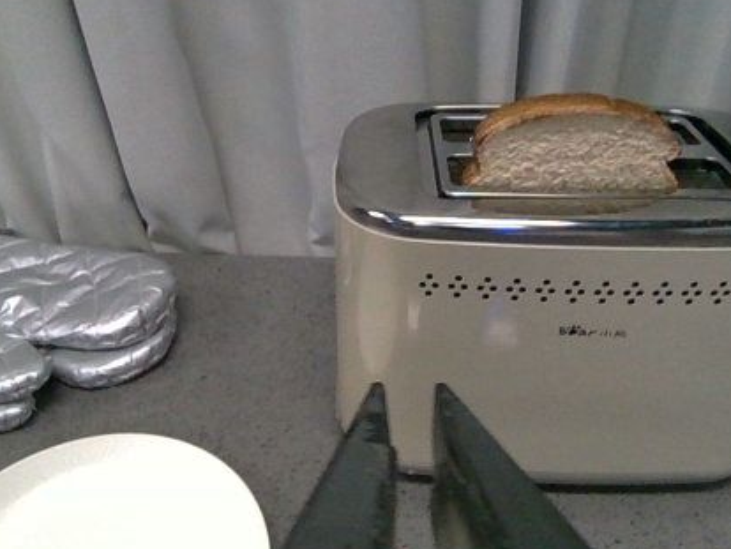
Operator: Does point column 685, row 205 or point column 198, row 281 sit farther from the camera?
Robot: point column 198, row 281
Operator: Which is closer to where the photo was taken from, point column 329, row 150 or point column 449, row 348?
Robot: point column 449, row 348
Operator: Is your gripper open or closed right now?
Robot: My gripper looks slightly open, with a narrow gap between its fingers.
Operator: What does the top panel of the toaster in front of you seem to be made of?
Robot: Shiny metal
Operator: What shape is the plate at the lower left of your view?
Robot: Round
Operator: Of the two, the toaster at pixel column 590, row 323 and point column 316, row 75, which is closest to the camera?
Robot: the toaster at pixel column 590, row 323
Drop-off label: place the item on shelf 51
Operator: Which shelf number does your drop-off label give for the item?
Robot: Shelf 51
Operator: How far away does the bread at pixel column 576, row 149 sit from the point where this was shot?
Robot: 33.3 centimeters
